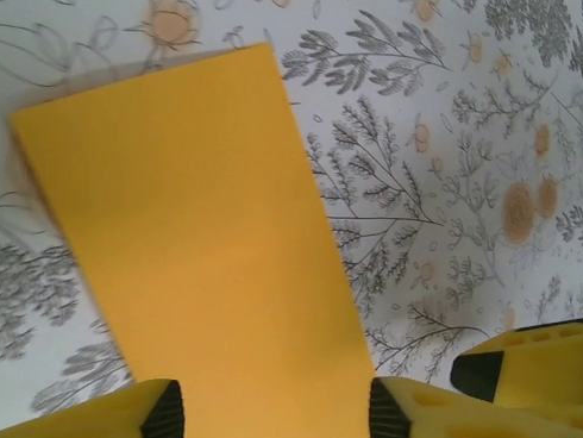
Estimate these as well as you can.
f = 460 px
Work out whether the point at (370, 164) or the point at (170, 130) is the more distant one.
Answer: the point at (370, 164)
Of the two, the point at (543, 421) and the paper at pixel (199, 287), which is closest to the camera?
Answer: the point at (543, 421)
What's the as-the-crow-flies distance from the point at (170, 130) to the paper at pixel (199, 287)? Round it.
Answer: 5 cm
What distance separates the point at (36, 389) from the camera? Round it.
Answer: 13 cm
Please tell me the depth of the point at (536, 104) as seen from the camera. Round it.
Answer: 31 cm
Is the camera closer to the point at (327, 189) than to the point at (466, 270)?
Answer: yes
